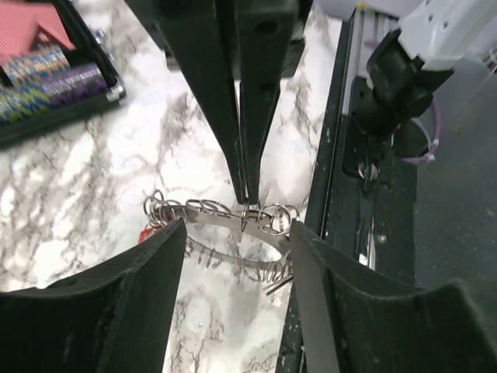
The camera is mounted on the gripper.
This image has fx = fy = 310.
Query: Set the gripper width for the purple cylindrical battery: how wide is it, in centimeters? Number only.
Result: 3.6
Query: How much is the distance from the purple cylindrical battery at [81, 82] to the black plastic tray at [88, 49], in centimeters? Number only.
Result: 6.5
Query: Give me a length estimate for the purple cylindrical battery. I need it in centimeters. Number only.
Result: 6.5
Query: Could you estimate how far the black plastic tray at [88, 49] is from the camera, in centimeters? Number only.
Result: 39.3
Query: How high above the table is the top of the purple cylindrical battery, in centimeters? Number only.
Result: 4.9
